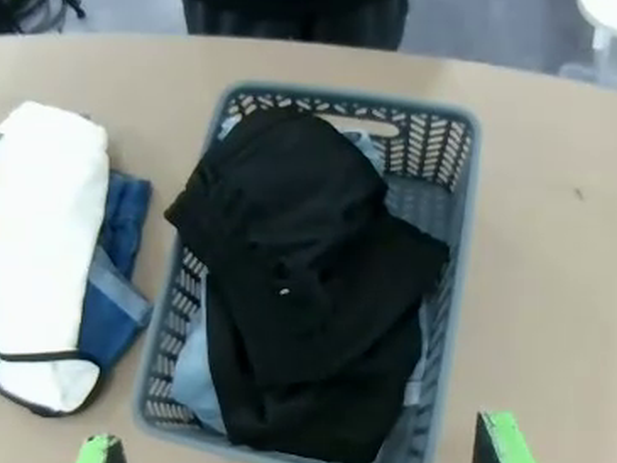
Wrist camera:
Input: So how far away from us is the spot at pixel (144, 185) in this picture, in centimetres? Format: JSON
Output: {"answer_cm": 62.2}
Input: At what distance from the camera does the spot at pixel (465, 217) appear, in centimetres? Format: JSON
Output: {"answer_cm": 45.2}
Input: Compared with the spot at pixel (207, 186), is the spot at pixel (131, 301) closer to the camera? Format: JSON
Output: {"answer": false}
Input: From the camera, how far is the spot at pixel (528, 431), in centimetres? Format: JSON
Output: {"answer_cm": 50.4}
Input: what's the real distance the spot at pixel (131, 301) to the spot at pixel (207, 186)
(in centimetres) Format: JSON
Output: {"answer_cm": 17.6}
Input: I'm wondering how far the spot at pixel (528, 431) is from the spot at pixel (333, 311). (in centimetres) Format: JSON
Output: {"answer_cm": 22.8}
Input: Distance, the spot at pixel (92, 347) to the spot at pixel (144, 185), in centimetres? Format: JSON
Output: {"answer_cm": 17.6}
